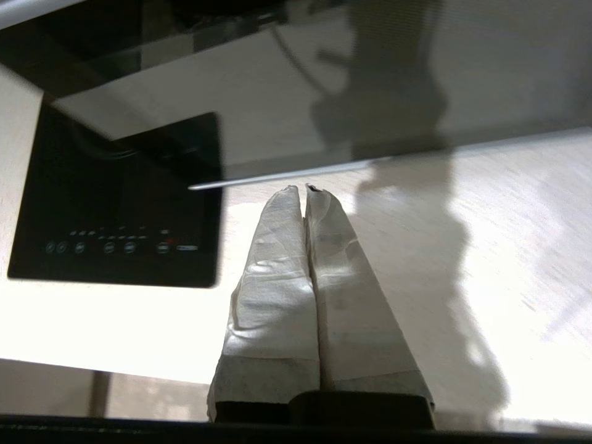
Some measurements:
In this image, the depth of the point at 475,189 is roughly 37 centimeters.
